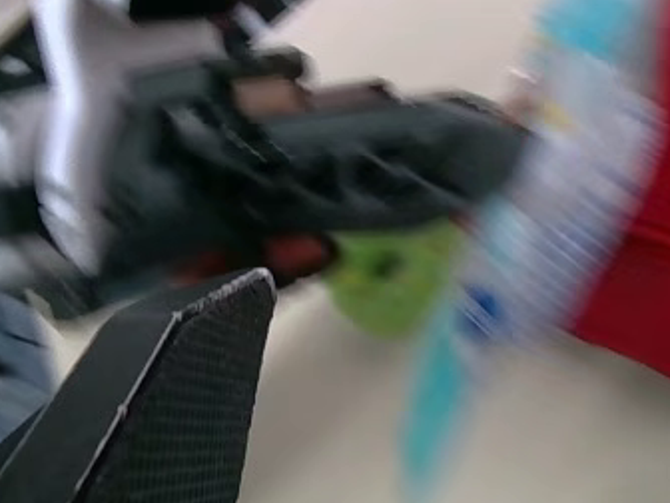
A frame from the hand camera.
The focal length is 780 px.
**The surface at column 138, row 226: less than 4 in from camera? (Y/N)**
N

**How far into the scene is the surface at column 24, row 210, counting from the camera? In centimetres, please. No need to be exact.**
Depth: 22 cm.

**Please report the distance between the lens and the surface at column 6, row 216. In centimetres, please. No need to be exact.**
About 22 cm from the camera.

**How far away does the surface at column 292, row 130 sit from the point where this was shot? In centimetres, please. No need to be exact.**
Estimated at 17 cm.

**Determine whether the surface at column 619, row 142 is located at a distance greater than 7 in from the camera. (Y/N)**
N

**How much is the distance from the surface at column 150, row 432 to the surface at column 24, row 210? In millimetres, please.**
~163 mm

